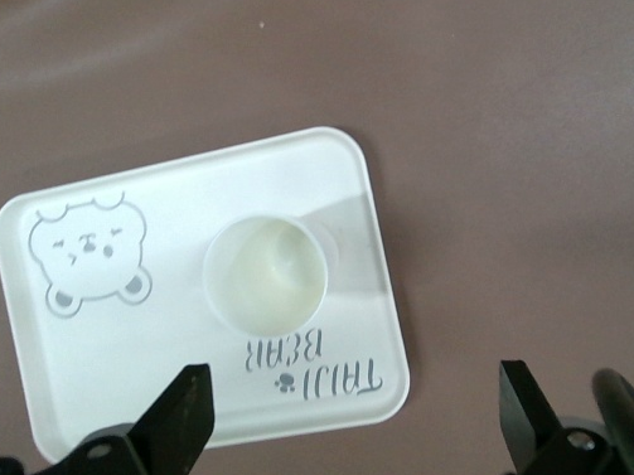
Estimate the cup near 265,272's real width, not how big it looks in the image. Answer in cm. 8.7 centimetres.
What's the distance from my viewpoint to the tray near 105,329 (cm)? 39.0 centimetres.
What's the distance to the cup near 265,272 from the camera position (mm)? 372 millimetres.
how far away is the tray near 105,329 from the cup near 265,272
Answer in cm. 14.4 centimetres.
